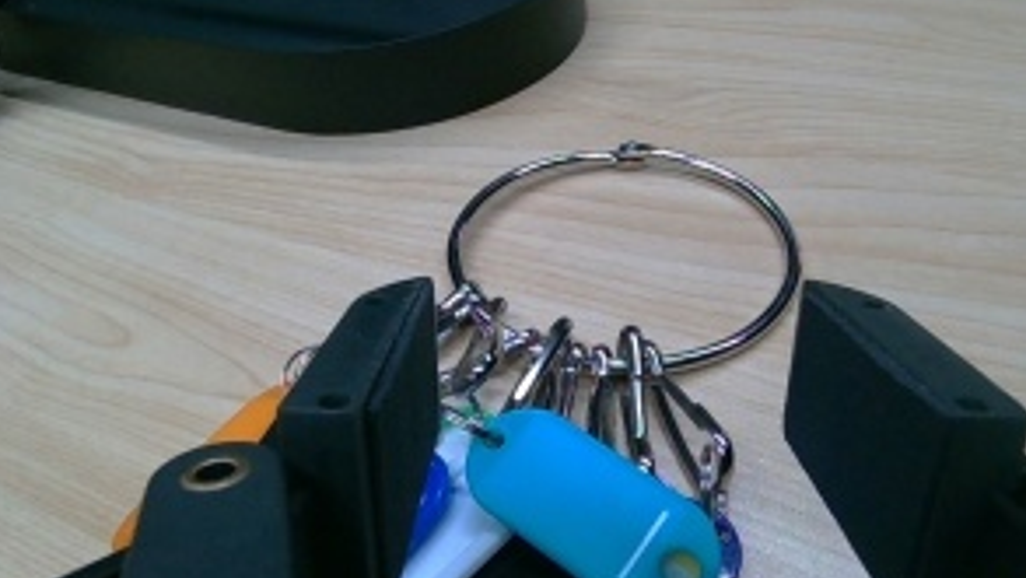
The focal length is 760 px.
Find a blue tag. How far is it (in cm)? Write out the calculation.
Pixel: (600, 516)
Edges: (560, 562), (631, 467)
Apparent size = sqrt((631 - 560)^2 + (562 - 467)^2) = 119 px
Actual size: about 2.0 cm
Distance = focal length * actual size / apparent size = 760 * 2.0 / 119 = 12.8 cm
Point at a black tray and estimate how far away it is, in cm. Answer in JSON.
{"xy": [323, 12], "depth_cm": 32.5}
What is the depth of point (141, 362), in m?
0.186
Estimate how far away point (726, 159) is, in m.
0.225
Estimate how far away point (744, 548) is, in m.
0.140
